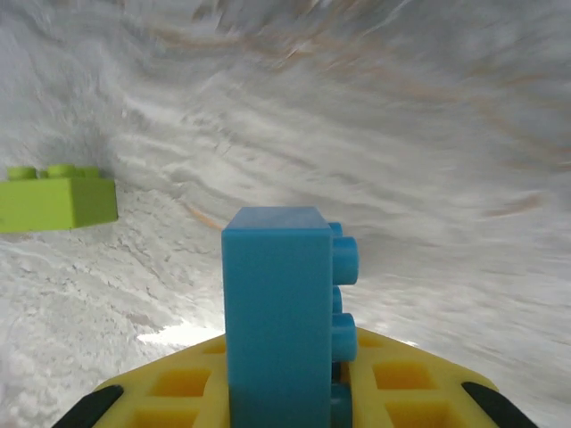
> Camera-to-spot at pixel (293, 55) range (inches)? Just the number.
5.9
> I'd like the distance from the camera to the spot at pixel (211, 74). In inches, please. Just the number.
6.0
> How far is the spot at pixel (196, 18) from me, looking through this camera (inches)? Just the number.
5.9
> Does the spot at pixel (83, 308) lie beyond 11 in of the camera? Reply YES or NO.
NO
> Give the depth of the spot at pixel (537, 366) relative to the camera. In inches, please. Just the number.
6.1
> I'd like to know the distance between the spot at pixel (395, 15) and the spot at pixel (83, 308). In inches, please. Just the number.
7.6
> From where this photo was taken, how far away is the spot at pixel (395, 15) (inches)? Just the number.
5.8
